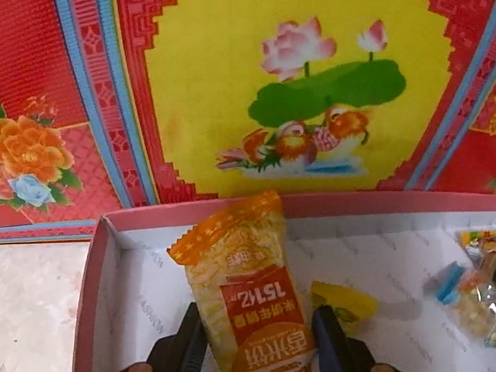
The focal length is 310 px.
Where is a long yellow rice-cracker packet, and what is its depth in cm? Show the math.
Position in the image: (233, 255)
Opposite edges: (209, 343), (302, 313)
Apparent size = √((302 − 209)² + (343 − 313)²) = 98 px
Physical size ≈ 3.5 cm
Depth = focal length × physical size / apparent size = 310 × 3.5 / 98 = 11.1 cm
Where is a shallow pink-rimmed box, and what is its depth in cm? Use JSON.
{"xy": [135, 294], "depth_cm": 14.4}
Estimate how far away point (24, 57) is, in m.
0.07
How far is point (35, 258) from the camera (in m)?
0.15
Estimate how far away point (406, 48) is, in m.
0.09
